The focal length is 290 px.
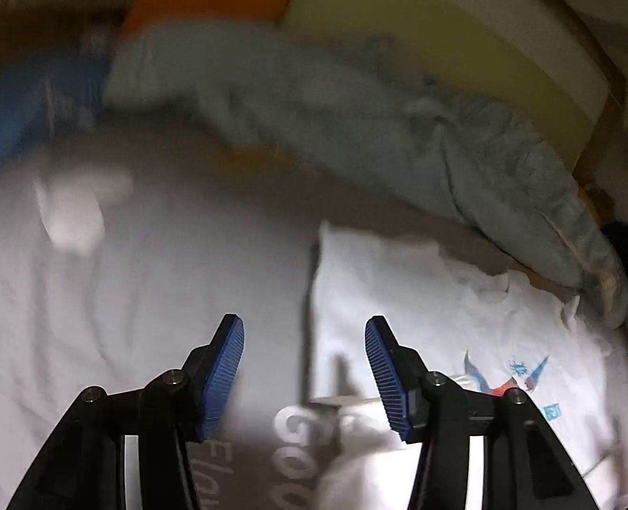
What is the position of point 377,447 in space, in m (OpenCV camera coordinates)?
(0.045, 0.133, 0.166)

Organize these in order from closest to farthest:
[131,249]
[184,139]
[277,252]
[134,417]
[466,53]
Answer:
1. [134,417]
2. [131,249]
3. [277,252]
4. [184,139]
5. [466,53]

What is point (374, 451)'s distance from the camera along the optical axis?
0.164 meters

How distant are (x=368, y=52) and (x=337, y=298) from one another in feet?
2.471

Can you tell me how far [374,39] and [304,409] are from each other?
0.917 metres

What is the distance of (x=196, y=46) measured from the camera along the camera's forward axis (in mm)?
390

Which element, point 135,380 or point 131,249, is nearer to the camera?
point 135,380

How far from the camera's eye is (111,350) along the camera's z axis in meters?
0.150

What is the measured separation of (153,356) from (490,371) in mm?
313

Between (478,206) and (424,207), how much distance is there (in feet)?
0.376

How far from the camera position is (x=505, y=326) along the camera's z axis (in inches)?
12.71

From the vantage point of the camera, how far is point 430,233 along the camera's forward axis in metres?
0.452

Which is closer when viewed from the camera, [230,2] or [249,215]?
[249,215]

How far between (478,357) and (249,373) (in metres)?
0.237

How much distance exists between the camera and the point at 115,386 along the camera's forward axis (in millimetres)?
135

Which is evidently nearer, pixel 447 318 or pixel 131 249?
pixel 131 249

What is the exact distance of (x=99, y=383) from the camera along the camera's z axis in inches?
5.13

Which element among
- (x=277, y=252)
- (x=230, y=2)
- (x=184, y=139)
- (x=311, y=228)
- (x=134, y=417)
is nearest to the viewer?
(x=134, y=417)

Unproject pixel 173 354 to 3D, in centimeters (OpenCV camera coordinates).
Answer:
(-9.2, 6.7, 16.9)

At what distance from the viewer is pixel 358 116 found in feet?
1.672

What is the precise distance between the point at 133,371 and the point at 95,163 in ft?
0.901

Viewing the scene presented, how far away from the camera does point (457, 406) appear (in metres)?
0.065

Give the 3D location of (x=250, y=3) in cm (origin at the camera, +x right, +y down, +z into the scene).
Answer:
(-16.1, -66.9, 54.5)
